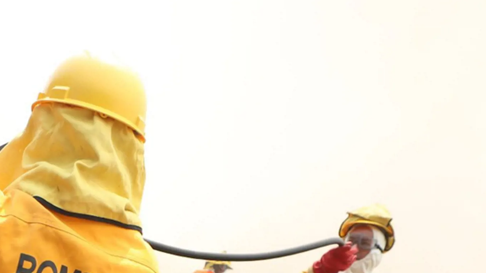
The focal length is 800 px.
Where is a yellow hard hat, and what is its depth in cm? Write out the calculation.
Position in the image: (98, 90)
Opposite edges: (52, 75), (144, 105)
Span in the image = √((144 − 52)² + (105 − 75)²) = 97 px
True span ≈ 22.2 cm
Depth = focal length × true span / span in the image = 800 × 22.2 / 97 = 183.1 cm
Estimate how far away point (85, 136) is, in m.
1.774
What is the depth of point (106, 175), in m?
1.784
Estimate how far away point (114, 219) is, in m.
1.766
